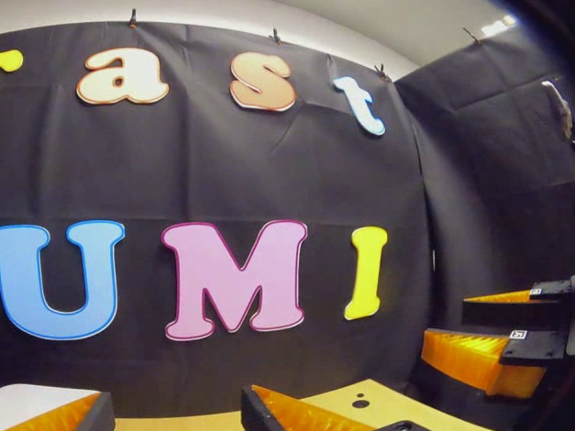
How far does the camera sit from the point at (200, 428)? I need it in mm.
Around 585 millimetres
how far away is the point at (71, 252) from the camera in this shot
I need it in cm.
Around 51.3 centimetres
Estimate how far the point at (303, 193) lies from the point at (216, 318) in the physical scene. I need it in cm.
Around 42.7 centimetres
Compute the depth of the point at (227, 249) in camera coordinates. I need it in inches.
Around 26.3 inches
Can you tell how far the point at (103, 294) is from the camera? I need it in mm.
Around 531 millimetres
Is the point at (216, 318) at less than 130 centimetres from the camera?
Yes
